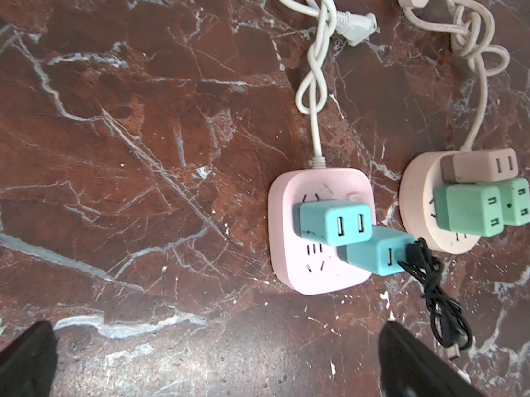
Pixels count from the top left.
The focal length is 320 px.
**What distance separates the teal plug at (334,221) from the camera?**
23 centimetres

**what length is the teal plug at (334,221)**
5 centimetres

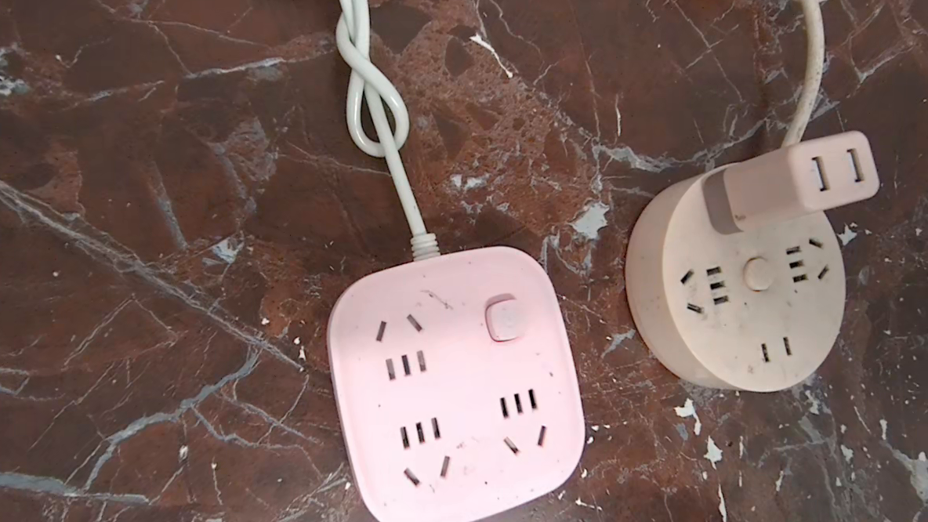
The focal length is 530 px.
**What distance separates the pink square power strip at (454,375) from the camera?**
21 centimetres

